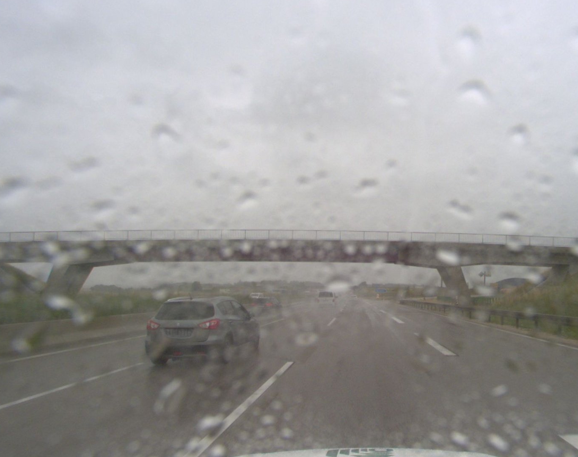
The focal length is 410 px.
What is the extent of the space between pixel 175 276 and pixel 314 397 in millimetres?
3276

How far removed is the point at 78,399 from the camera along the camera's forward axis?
672 cm

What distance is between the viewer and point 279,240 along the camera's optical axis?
143 feet

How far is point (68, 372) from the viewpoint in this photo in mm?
6998

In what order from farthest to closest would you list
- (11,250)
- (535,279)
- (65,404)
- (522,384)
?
(11,250) > (535,279) > (65,404) > (522,384)

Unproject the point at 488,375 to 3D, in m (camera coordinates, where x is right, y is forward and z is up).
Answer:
(3.68, 6.82, -2.64)

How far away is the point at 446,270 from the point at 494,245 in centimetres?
557

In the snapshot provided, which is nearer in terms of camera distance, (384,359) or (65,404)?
(65,404)

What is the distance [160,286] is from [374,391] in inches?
162

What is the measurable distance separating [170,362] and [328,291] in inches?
1347

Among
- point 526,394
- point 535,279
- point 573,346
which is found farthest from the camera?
point 535,279

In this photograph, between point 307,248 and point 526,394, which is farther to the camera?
point 307,248

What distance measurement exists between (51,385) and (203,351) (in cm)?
226

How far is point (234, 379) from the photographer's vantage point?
747cm

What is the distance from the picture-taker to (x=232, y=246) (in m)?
44.7

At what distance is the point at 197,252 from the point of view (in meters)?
46.2

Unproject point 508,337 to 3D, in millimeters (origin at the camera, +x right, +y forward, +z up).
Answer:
(7661, 12937, -3649)

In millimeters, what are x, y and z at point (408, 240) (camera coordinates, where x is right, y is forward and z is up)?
(12620, 41501, -1128)

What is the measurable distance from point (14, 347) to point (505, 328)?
1761cm

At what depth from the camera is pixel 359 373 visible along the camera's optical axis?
7675 mm

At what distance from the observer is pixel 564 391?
539cm

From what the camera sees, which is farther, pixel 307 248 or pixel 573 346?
pixel 307 248

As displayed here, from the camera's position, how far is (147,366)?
7.21 m
